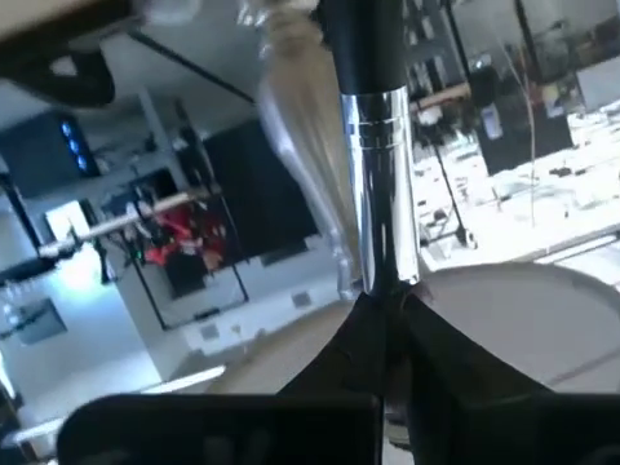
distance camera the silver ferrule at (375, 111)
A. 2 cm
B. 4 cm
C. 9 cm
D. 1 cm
C. 9 cm

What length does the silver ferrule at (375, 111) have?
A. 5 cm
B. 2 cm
A. 5 cm

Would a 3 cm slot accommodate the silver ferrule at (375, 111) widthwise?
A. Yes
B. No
A. Yes

